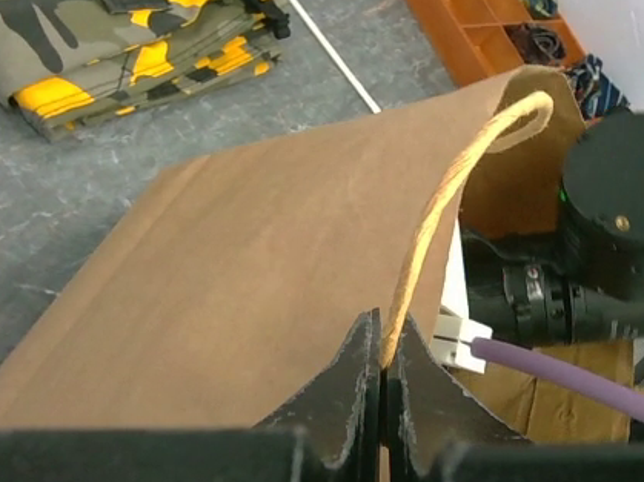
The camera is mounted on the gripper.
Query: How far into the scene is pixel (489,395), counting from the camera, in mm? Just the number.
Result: 312
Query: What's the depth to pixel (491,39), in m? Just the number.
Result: 0.790
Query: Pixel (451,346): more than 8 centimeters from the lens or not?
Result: yes
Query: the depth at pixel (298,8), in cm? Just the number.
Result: 68.6
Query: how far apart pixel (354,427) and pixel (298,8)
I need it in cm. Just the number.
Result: 67.2
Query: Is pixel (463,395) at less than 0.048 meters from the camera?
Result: no
